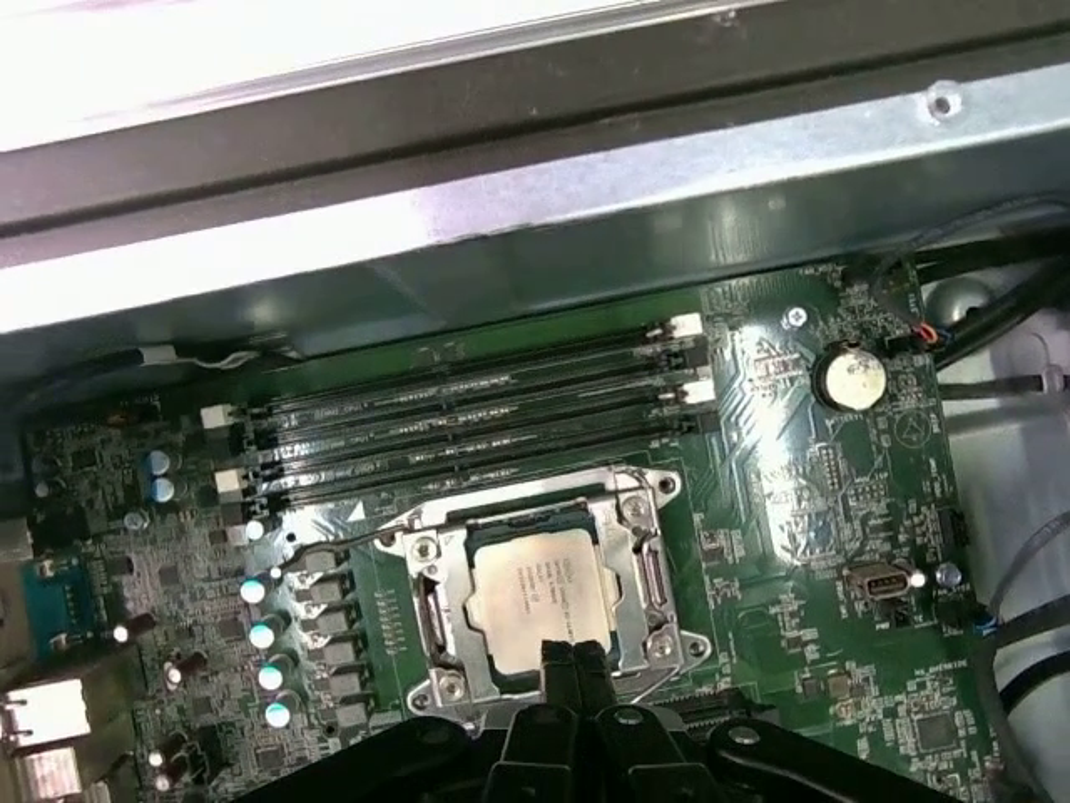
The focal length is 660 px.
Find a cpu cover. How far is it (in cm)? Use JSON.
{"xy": [647, 584], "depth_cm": 21.5}
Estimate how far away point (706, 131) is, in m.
0.070
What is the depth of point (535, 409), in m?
0.217
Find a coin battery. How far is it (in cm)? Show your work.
Location: (851, 377)
Edges: (810, 377), (886, 377)
Size in pixels = 886 - 810 = 76 px
Physical size ≈ 2.4 cm
Distance = focal length · physical size / size in pixels = 660 · 2.4 / 76 = 20.8 cm
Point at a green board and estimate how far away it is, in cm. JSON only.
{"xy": [803, 670], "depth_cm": 22.1}
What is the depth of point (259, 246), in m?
0.071
